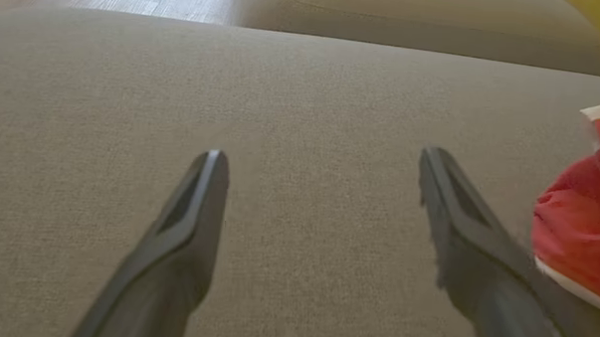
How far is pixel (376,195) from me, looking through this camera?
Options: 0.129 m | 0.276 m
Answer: 0.276 m
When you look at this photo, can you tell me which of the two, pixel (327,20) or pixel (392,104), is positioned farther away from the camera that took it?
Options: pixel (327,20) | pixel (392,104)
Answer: pixel (327,20)
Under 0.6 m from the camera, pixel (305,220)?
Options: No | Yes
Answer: Yes
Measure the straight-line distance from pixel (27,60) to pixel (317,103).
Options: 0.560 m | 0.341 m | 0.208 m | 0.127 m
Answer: 0.208 m
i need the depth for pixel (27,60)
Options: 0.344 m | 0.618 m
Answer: 0.344 m
